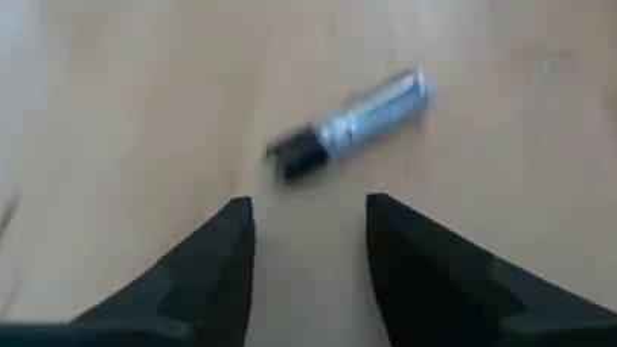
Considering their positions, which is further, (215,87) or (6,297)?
(215,87)

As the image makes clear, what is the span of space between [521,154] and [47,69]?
0.122m

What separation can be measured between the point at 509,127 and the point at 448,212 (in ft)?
0.091

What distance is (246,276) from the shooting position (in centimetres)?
8.9

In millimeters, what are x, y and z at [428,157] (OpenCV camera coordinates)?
(27, -4, 116)

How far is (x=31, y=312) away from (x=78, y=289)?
0.010m

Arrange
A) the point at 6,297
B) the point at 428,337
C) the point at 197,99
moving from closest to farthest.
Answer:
the point at 428,337 < the point at 6,297 < the point at 197,99

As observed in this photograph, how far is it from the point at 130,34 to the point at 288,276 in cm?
8.1

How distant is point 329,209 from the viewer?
11.0 cm

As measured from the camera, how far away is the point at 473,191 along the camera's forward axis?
4.43 inches

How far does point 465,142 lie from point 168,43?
0.081 m

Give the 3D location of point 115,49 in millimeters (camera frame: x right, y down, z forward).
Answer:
(-53, -34, 130)

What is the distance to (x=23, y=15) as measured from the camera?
135 millimetres

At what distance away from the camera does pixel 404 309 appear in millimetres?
85

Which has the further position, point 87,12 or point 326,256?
point 87,12

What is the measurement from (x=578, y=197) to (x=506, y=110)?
0.082 feet

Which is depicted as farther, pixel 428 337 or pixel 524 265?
pixel 524 265

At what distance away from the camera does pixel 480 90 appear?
0.409 ft

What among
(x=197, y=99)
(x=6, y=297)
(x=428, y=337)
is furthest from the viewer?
(x=197, y=99)

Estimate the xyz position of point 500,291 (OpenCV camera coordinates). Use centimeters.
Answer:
(2.5, 1.5, 6.9)

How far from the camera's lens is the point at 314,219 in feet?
0.356

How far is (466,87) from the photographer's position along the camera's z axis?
12.5cm

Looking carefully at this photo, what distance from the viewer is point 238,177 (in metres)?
0.113
